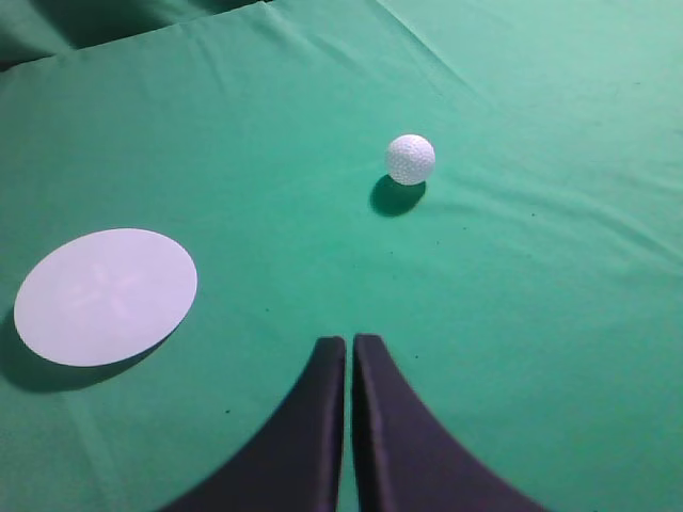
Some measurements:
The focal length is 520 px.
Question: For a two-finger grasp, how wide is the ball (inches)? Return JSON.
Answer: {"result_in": 1.4}

